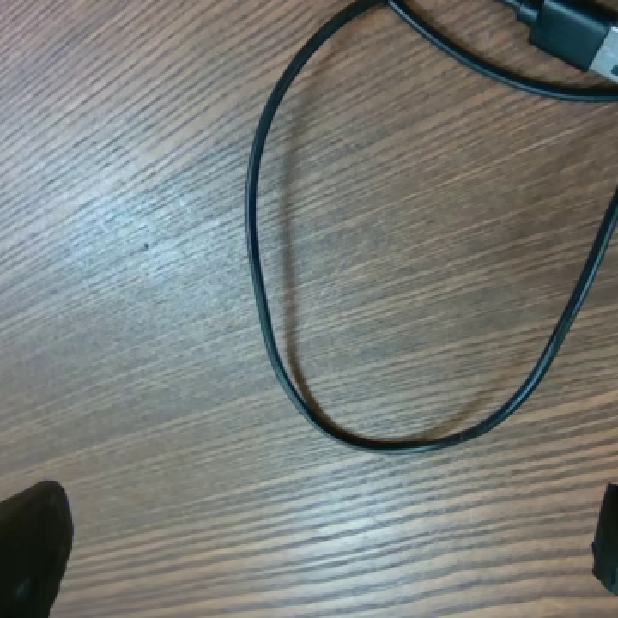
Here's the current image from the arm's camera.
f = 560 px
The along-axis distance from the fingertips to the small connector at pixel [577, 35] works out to 3.0 inches.
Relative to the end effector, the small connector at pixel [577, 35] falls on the right.
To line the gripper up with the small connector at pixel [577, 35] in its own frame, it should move 2.2 inches right and 3.0 inches up.
